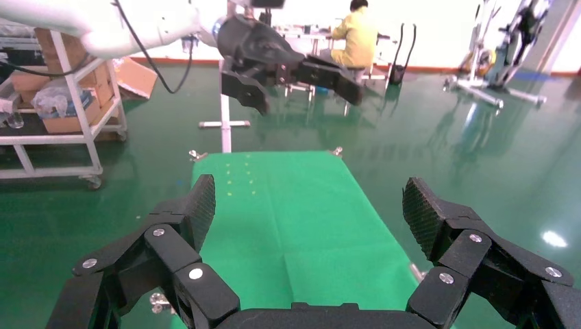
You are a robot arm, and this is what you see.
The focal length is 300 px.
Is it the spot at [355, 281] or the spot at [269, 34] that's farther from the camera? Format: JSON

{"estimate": "spot at [355, 281]"}

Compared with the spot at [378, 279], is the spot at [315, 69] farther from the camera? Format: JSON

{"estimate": false}

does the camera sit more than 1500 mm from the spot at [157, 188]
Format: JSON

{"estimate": true}

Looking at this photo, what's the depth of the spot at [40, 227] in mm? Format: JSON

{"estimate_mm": 1822}

